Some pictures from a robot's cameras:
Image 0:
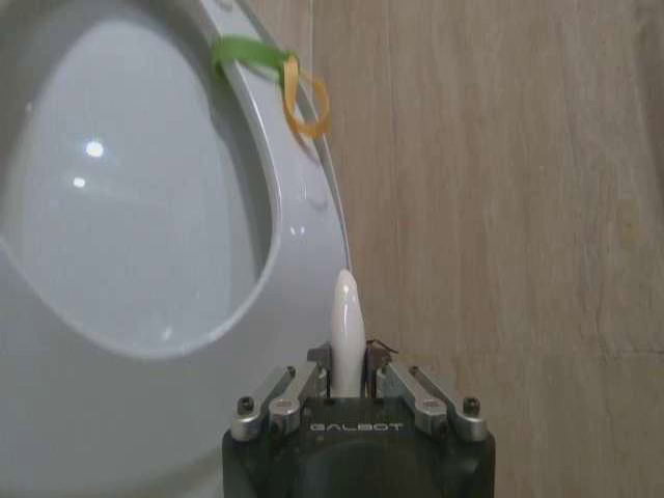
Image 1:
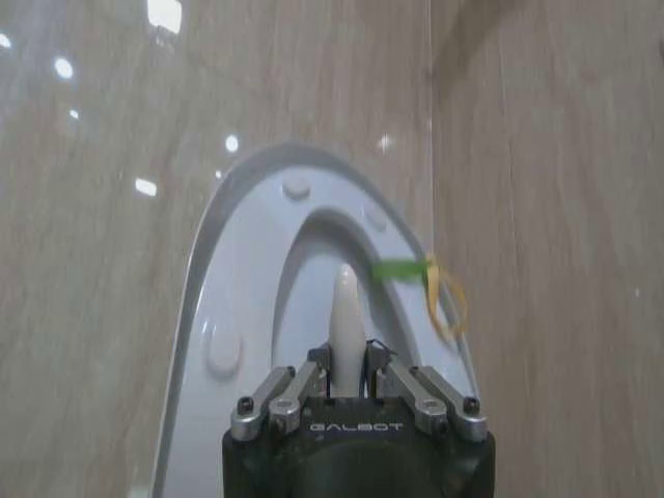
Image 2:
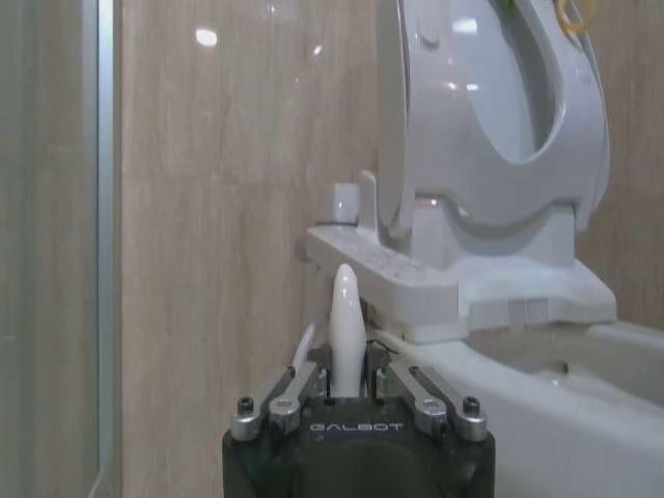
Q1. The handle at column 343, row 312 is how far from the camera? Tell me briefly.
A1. Maybe 191 millimetres.

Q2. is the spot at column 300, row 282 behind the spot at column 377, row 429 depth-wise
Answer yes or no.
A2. yes

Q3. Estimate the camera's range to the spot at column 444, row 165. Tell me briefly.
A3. It's roughly 471 millimetres from the lens.

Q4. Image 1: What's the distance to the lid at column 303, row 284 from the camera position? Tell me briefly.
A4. Depth: 467 millimetres.

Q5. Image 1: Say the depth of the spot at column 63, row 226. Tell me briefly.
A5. Around 577 millimetres.

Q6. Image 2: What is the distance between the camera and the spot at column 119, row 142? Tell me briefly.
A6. It's 653 millimetres away.

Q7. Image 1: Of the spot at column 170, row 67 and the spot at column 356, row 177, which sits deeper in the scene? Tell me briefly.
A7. The spot at column 170, row 67, by depth.

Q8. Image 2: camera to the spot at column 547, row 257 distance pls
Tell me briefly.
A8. That's 556 millimetres.

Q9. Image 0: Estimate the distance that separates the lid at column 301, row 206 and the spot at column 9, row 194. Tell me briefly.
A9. Best guess: 220 millimetres.

